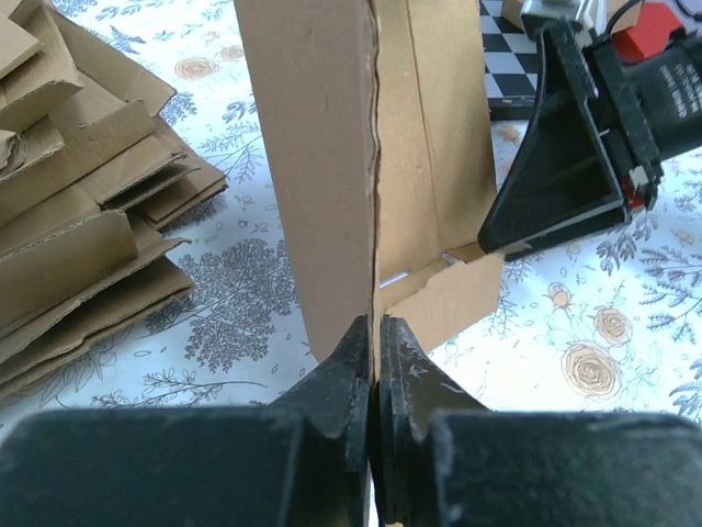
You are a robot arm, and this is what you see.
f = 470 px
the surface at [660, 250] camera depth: 341 millimeters
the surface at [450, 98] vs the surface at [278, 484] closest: the surface at [278, 484]
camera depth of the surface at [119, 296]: 257 millimeters
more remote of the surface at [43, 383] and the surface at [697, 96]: the surface at [43, 383]
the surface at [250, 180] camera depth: 361 millimeters
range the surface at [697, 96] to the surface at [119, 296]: 314 millimeters
